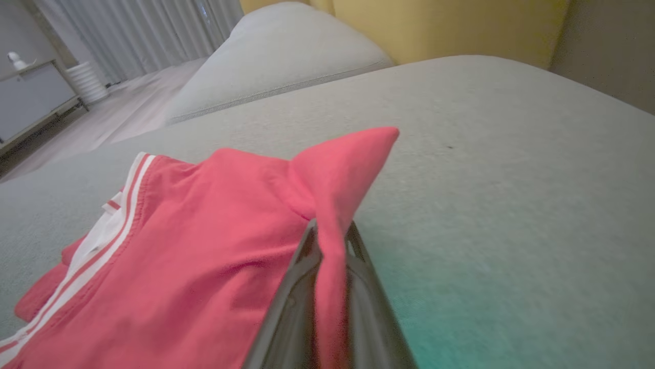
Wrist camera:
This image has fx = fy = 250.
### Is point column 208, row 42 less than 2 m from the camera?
No.

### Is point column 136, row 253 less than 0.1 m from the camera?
No.

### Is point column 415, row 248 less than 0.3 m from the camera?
Yes.

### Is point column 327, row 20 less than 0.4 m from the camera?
No.

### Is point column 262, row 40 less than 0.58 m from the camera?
No.

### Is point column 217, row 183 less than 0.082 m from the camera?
No.

